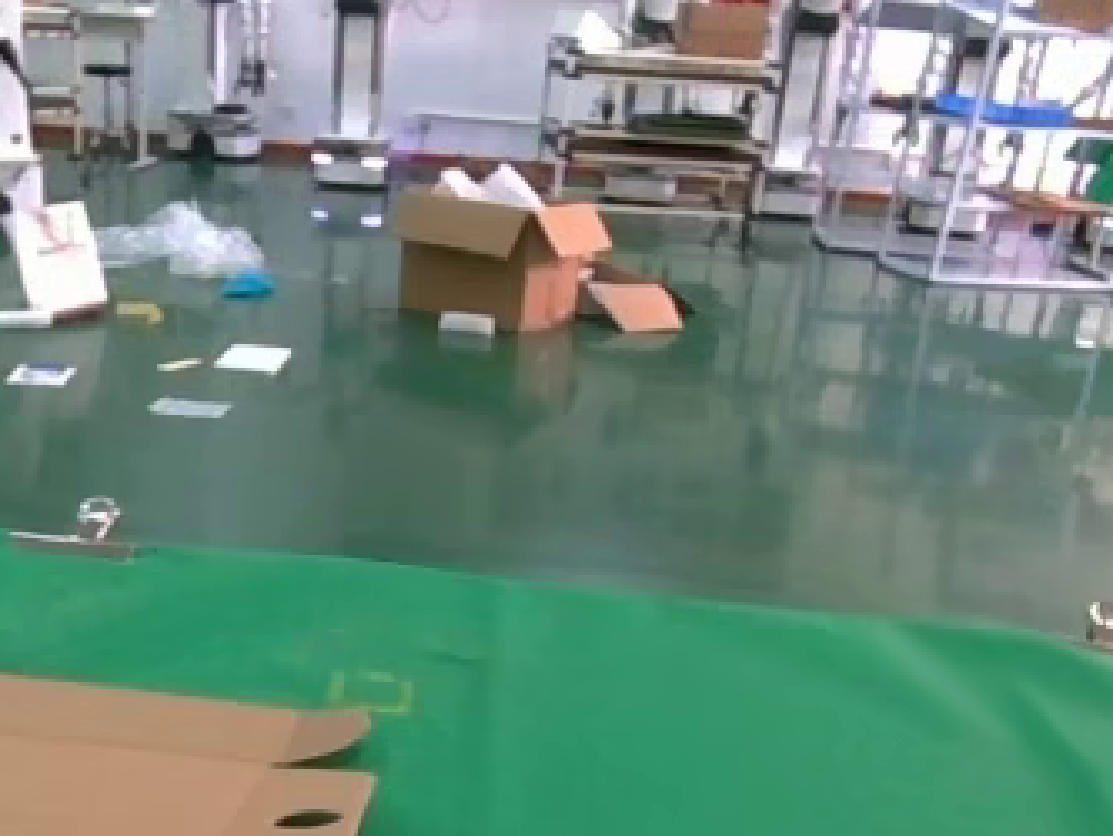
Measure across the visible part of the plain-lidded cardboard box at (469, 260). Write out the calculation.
True size ≈ 52.9 cm
Edges: (403, 254), (579, 270)
Apparent size = √((579 - 403)² + (270 - 254)²) = 177 px
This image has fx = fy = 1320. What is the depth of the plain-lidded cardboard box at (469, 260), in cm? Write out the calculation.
Depth = focal length · true size / apparent size = 1320 · 52.9 / 177 = 394.5 cm
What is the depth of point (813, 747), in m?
0.61
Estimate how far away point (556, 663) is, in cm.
66.1
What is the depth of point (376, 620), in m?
0.69
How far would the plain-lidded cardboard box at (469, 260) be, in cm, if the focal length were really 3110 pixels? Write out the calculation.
Depth = focal length · true size / apparent size = 3110 · 52.9 / 177 = 929.5 cm
